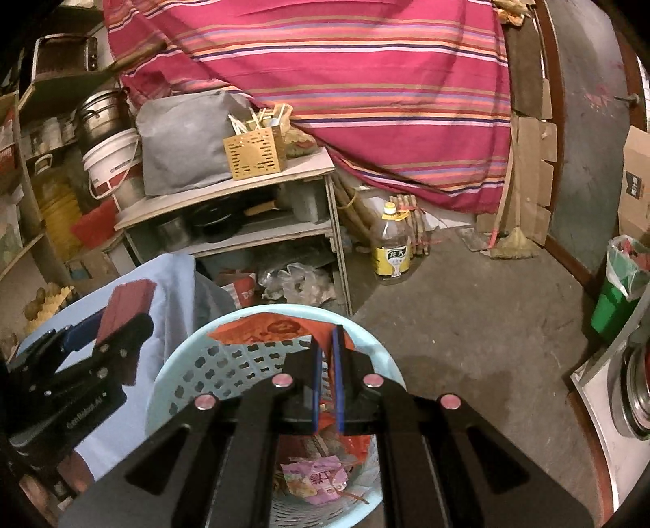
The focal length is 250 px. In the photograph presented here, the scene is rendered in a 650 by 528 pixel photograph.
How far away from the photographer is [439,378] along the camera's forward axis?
0.665m

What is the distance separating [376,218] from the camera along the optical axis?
106.6 centimetres

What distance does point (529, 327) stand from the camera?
28.00 inches

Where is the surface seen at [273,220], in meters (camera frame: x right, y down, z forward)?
(-0.182, -0.157, 0.840)

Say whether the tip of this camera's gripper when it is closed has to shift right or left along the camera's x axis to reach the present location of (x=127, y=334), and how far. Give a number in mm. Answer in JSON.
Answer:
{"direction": "left", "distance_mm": 127}

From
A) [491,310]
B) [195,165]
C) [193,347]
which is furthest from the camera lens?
[491,310]

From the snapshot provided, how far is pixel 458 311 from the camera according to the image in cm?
86.1

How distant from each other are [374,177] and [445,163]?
0.346 m

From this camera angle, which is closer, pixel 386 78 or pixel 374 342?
pixel 374 342

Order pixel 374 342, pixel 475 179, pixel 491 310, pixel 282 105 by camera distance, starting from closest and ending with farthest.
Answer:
pixel 374 342, pixel 282 105, pixel 491 310, pixel 475 179

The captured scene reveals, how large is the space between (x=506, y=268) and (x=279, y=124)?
1153 millimetres

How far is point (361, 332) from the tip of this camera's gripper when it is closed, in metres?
0.114

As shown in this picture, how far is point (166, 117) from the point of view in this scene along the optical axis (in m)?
0.581

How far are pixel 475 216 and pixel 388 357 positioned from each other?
4.550 feet

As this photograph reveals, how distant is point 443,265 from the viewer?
1091 mm

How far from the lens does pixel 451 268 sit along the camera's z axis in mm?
1063

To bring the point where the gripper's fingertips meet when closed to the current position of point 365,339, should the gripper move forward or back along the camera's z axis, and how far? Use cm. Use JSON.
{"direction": "forward", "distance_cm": 9.9}

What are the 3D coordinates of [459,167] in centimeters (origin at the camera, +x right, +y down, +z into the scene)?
(63.1, -46.9, 99.5)

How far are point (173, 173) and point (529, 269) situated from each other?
1599 mm

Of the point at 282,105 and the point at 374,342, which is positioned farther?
the point at 282,105

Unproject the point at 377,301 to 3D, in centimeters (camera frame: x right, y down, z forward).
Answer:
(20.3, 13.9, 97.7)

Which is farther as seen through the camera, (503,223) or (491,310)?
(503,223)

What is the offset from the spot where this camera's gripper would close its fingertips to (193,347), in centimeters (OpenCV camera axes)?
(-15.3, 5.6, 11.6)

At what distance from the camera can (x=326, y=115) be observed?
83.5 centimetres

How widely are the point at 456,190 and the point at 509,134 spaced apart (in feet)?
1.577

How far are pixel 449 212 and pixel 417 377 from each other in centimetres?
93.7

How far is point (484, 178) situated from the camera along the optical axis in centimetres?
104.4
